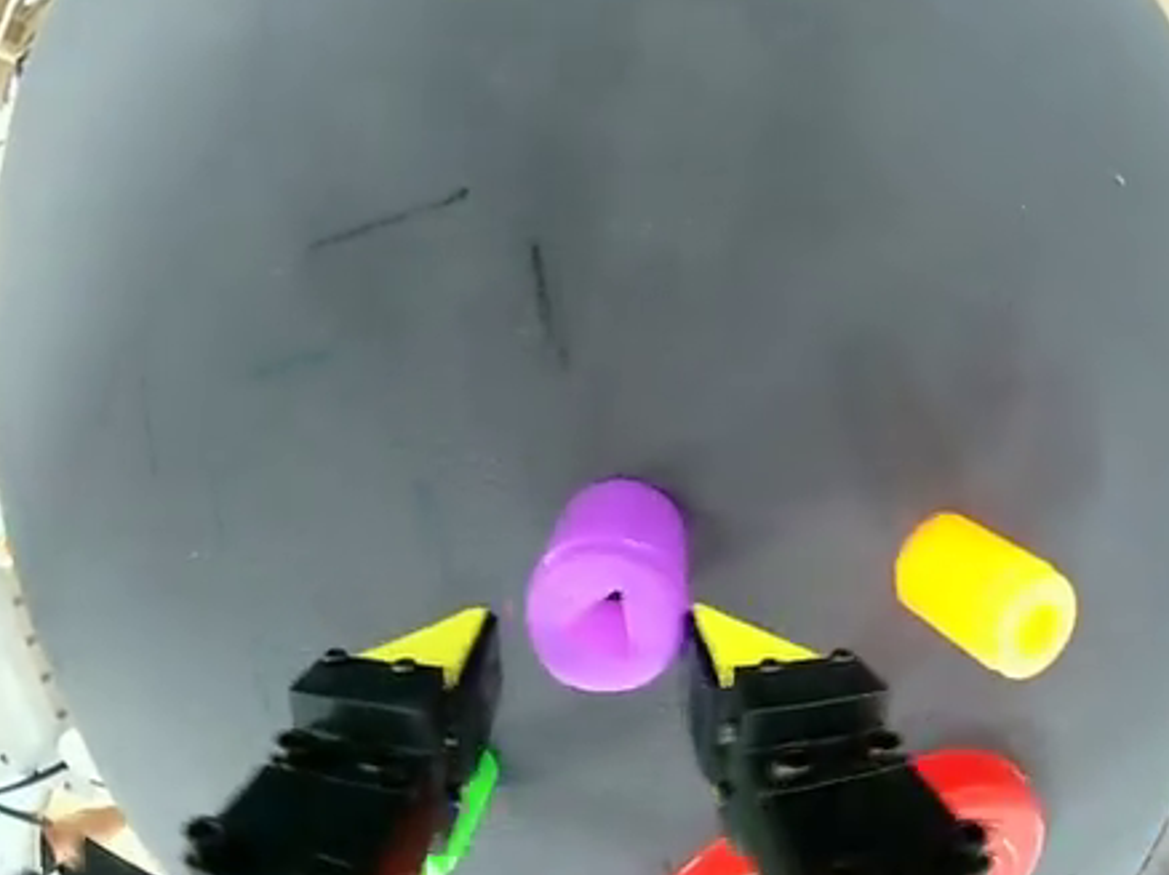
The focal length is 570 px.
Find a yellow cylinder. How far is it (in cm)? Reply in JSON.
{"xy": [970, 582], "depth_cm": 11.1}
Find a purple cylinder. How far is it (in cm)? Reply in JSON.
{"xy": [607, 590], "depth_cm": 10.2}
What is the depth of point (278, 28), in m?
0.149
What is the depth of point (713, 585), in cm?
14.9
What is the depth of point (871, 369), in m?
0.141
